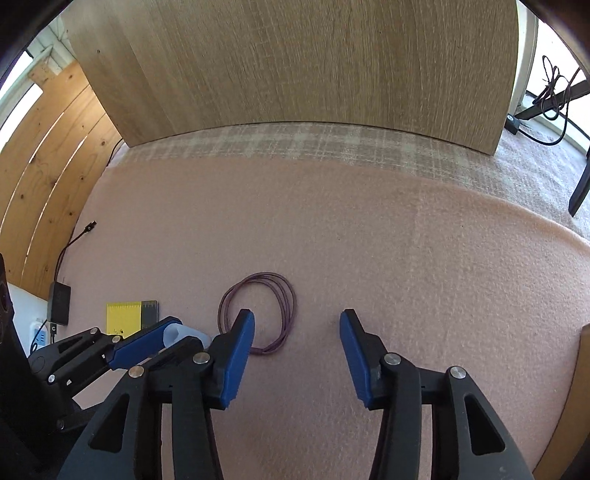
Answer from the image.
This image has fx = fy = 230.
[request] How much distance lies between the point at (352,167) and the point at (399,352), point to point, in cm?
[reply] 13.2 centimetres
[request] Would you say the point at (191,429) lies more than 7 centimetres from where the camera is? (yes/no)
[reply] no
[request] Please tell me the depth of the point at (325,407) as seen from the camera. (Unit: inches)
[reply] 4.3 inches
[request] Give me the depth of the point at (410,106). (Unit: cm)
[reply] 13.8 centimetres
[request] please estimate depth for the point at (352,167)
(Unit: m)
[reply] 0.160 metres
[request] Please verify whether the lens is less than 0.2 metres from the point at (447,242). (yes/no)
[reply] yes
